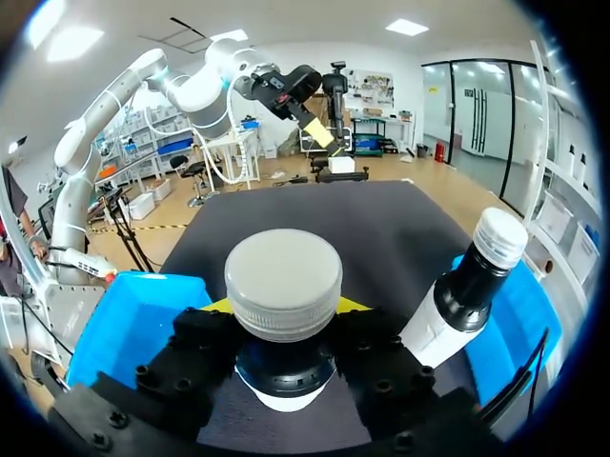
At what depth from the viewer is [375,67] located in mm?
3076

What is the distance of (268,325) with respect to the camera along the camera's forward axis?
66 mm

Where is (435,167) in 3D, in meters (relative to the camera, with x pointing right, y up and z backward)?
(2.648, 1.053, -3.012)

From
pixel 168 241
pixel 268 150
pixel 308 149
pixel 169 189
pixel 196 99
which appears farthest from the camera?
pixel 268 150

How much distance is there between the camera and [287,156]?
12.468 ft

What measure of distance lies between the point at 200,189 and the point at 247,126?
1.28 meters

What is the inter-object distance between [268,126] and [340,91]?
2114 mm

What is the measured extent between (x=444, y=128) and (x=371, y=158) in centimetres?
203.0

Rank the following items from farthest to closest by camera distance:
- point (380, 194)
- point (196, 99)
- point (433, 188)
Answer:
point (433, 188), point (380, 194), point (196, 99)

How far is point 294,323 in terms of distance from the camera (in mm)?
66

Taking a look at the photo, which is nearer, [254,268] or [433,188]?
[254,268]

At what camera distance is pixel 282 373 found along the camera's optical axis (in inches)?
3.01

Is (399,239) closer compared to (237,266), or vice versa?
(237,266)

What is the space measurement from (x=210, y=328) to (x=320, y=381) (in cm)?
6.5

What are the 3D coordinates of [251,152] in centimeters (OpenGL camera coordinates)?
(-62.7, 102.8, -278.4)

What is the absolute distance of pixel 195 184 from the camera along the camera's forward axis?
2.39 metres

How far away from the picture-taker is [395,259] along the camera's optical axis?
0.32 metres

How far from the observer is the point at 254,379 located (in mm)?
82

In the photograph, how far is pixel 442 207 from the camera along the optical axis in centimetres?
188.2

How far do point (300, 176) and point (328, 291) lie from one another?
2.86 metres

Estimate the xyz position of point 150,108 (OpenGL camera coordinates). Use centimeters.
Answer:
(-311.1, 249.1, -299.0)

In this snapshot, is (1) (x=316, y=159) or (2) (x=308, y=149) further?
(2) (x=308, y=149)
